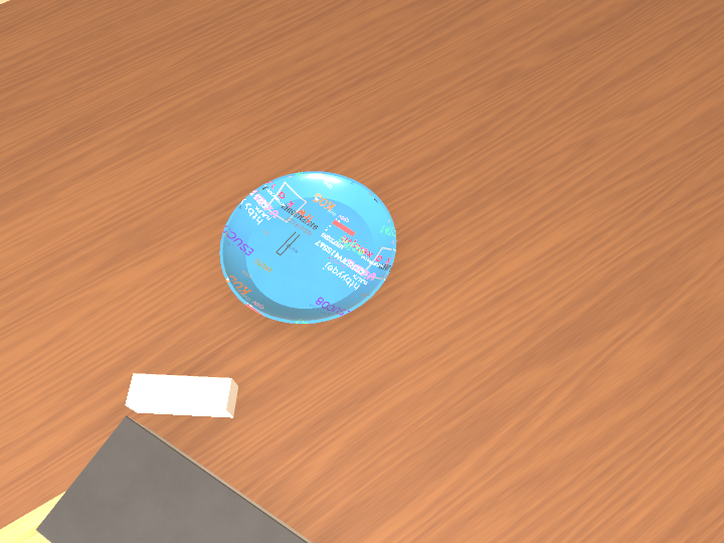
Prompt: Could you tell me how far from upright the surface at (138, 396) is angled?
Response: 90°

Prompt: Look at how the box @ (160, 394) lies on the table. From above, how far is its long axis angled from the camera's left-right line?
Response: 3°

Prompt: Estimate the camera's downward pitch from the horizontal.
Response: 62°

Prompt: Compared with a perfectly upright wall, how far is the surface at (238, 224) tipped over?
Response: 50°

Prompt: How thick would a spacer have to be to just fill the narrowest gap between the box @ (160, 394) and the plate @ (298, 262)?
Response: 6 cm

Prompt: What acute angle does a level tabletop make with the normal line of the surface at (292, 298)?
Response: 90°

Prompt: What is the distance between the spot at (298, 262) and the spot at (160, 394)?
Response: 15 cm

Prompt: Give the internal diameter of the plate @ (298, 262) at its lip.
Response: 15 cm

